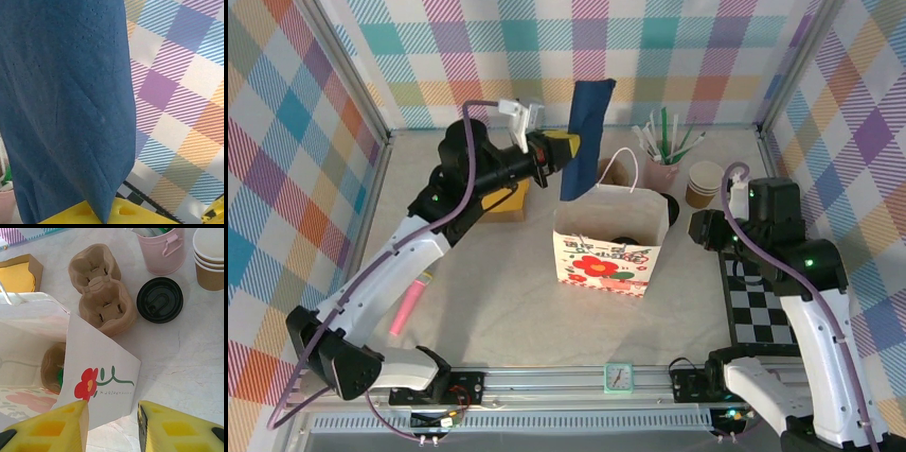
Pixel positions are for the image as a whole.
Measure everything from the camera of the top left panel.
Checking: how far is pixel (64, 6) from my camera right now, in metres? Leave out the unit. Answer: 0.071
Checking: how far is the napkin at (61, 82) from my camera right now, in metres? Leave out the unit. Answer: 0.075
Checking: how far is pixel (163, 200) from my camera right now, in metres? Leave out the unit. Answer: 0.785
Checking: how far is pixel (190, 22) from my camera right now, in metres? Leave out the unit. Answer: 0.642
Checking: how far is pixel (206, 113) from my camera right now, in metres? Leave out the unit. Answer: 0.676
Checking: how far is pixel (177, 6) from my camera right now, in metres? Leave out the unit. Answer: 0.647
